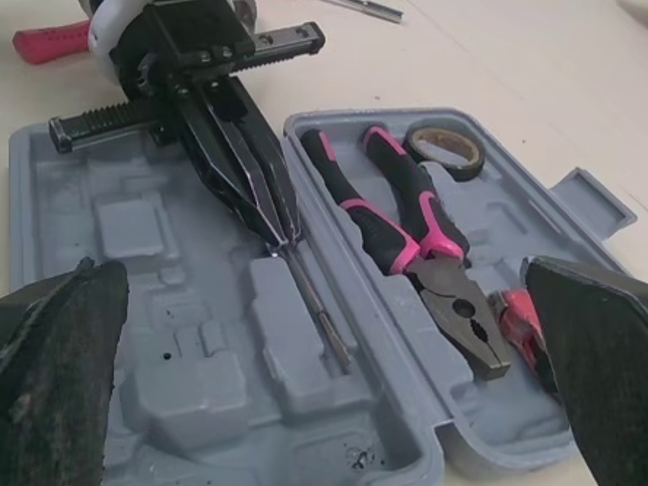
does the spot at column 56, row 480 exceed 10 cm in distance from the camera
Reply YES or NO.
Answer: NO
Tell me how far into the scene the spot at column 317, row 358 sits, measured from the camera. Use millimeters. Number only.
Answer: 198
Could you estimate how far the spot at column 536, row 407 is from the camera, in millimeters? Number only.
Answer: 210
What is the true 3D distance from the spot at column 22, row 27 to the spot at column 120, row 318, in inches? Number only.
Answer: 13.3
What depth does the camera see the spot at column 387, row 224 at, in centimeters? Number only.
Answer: 25.3
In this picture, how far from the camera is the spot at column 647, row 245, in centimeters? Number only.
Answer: 31.3
